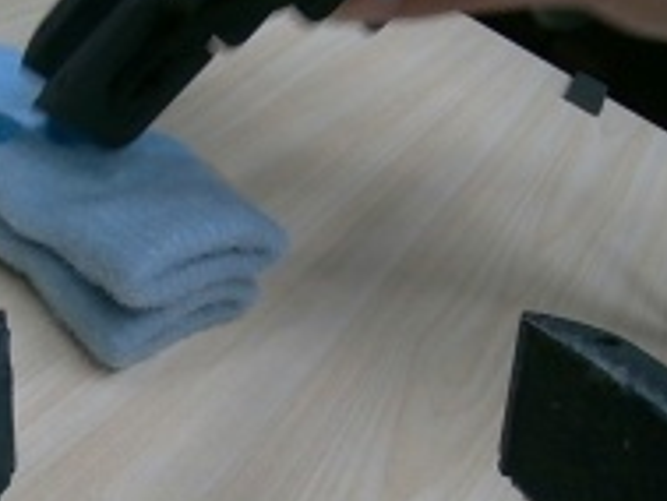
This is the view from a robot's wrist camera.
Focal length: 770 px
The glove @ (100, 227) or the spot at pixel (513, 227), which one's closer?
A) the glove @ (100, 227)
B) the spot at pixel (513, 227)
A) the glove @ (100, 227)
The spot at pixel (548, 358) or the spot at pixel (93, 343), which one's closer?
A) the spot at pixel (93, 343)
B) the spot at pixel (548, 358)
B) the spot at pixel (548, 358)
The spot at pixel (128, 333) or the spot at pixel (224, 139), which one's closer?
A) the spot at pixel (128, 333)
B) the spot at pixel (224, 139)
A) the spot at pixel (128, 333)
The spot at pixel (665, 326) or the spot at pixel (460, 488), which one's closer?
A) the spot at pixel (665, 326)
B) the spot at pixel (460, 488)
B) the spot at pixel (460, 488)
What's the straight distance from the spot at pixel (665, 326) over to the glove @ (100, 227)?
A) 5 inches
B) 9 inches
B) 9 inches
